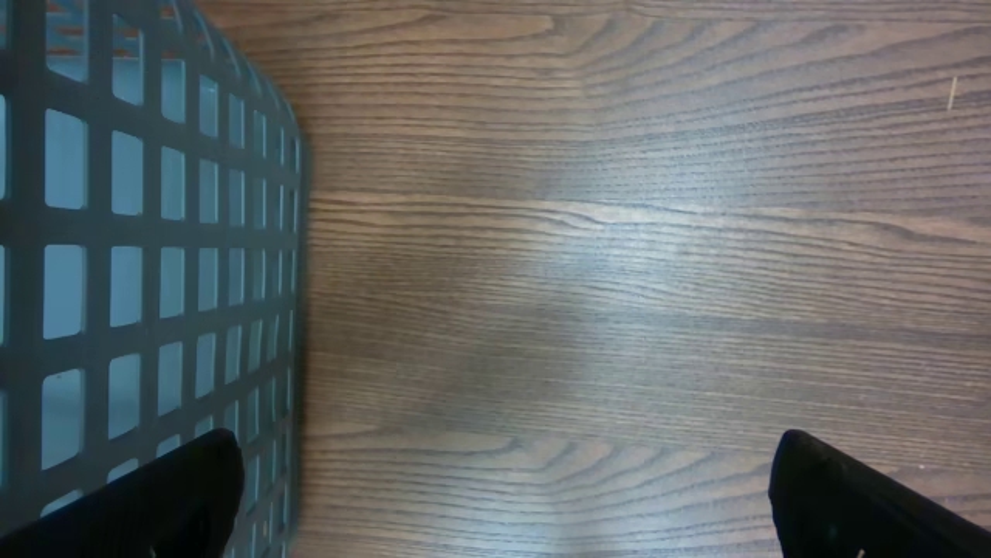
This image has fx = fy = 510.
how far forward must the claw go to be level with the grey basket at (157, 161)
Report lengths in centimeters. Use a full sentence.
Along where the gripper points, the separation between its tips and the grey basket at (157, 161) is 12.3 cm.
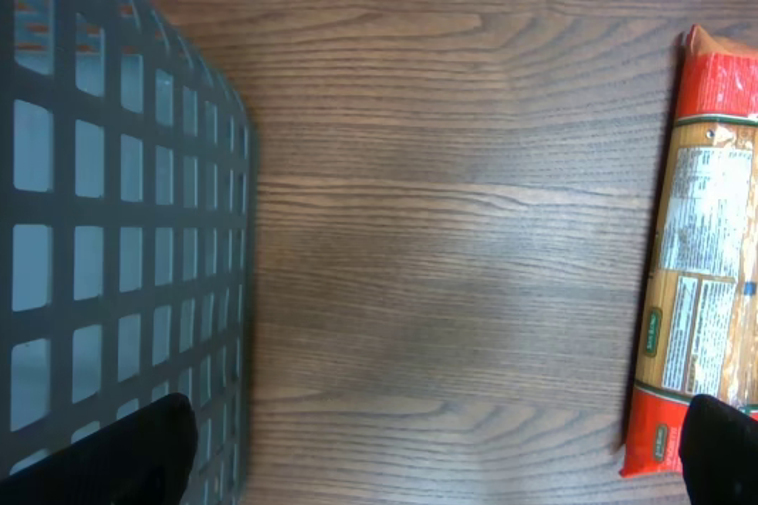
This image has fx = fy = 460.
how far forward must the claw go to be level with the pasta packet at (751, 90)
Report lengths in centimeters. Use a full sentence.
Along where the gripper points, the separation between its tips and the pasta packet at (751, 90) is 23.6 cm.
